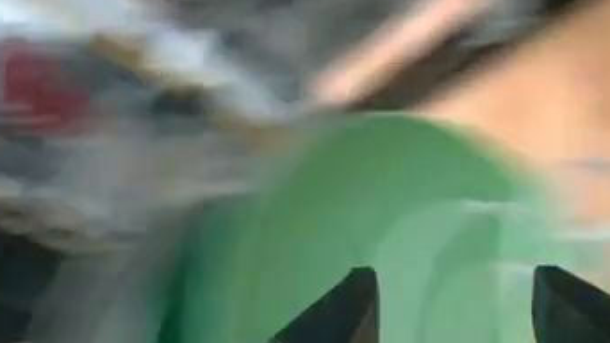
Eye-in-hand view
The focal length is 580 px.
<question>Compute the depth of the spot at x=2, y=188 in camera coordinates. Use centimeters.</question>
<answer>264.8 cm</answer>
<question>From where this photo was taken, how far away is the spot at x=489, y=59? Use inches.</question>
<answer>23.1 in</answer>
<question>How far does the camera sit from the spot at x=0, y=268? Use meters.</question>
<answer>2.597 m</answer>
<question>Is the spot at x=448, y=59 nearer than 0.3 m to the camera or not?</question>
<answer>Nope</answer>
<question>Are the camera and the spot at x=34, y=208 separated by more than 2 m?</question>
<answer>Yep</answer>
